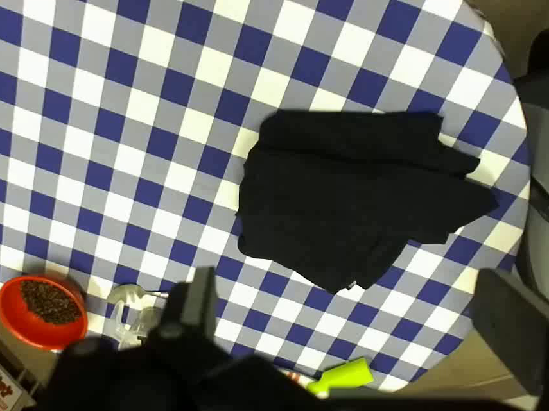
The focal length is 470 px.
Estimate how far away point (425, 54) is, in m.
0.615
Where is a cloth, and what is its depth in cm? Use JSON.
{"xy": [356, 199], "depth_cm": 68.8}
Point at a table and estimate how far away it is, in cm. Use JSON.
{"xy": [125, 160], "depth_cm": 74.1}
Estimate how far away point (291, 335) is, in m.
0.872
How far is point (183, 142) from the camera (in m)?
0.716
